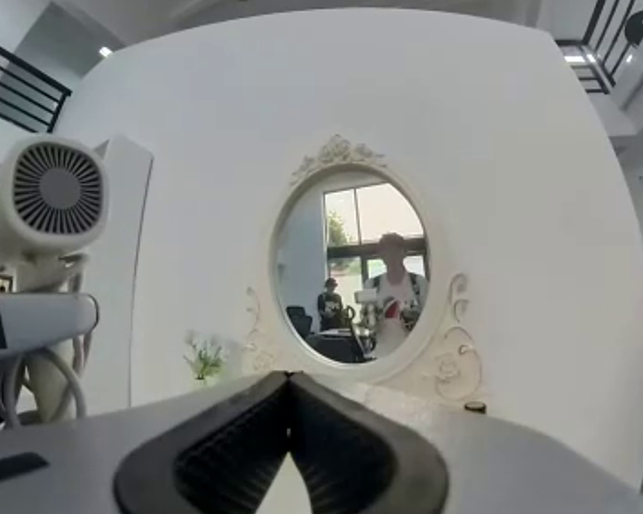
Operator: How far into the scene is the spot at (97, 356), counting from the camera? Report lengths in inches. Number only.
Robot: 33.8
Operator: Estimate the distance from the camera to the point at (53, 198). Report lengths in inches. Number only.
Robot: 4.3
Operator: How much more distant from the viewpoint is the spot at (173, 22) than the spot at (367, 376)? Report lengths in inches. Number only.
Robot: 110.9
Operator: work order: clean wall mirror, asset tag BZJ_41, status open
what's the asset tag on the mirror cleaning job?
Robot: BZJ_41
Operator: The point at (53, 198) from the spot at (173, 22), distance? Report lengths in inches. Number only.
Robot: 232.8
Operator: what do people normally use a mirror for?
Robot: seeing their own reflection
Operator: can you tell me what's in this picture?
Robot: a gripper points toward an ornate oval mirror against a white wall, with people and a window reflected in it, a small plant nearby and a white device with a round vented face on the left.
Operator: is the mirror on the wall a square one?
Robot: no, it's oval
